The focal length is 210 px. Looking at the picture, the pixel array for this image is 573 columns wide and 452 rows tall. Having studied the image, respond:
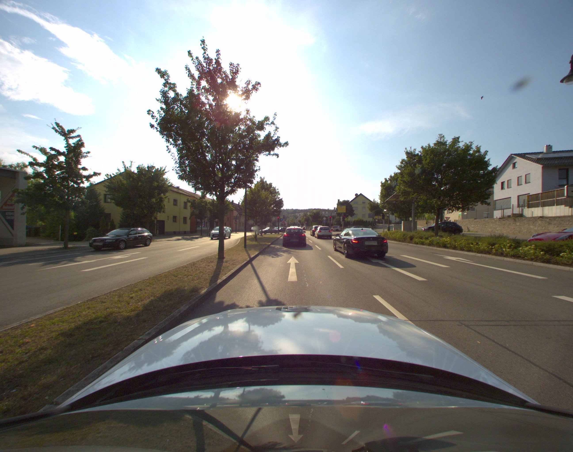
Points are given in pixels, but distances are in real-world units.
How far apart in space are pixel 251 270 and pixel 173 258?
192 inches

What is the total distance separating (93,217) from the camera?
2532 centimetres

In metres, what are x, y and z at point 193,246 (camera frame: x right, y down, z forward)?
(-7.59, 1.65, 16.80)

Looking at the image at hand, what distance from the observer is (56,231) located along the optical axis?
67.1 feet

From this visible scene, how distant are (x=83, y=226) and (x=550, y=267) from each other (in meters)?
36.7

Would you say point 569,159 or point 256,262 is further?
point 569,159

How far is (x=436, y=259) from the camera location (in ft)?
30.4

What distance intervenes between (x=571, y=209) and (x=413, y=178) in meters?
21.4

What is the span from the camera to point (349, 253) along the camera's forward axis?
9669 mm

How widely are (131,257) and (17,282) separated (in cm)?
471

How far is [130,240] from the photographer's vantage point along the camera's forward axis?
15228 millimetres

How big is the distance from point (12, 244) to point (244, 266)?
1916 cm

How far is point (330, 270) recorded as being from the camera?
7.26 metres

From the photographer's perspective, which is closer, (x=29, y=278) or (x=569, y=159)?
(x=29, y=278)

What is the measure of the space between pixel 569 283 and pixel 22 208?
24413mm

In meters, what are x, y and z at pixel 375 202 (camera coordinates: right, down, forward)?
(27.98, -7.08, 70.19)

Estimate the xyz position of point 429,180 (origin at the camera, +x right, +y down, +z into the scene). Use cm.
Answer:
(940, -295, 1448)

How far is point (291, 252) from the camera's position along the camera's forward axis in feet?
40.0

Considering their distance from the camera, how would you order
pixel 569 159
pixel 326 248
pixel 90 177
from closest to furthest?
pixel 326 248, pixel 90 177, pixel 569 159

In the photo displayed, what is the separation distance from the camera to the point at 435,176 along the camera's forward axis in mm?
14693

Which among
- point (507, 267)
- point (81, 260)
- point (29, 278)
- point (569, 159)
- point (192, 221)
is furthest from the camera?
point (192, 221)

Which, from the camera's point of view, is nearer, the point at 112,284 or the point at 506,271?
the point at 112,284

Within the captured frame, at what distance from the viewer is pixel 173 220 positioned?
3550 cm
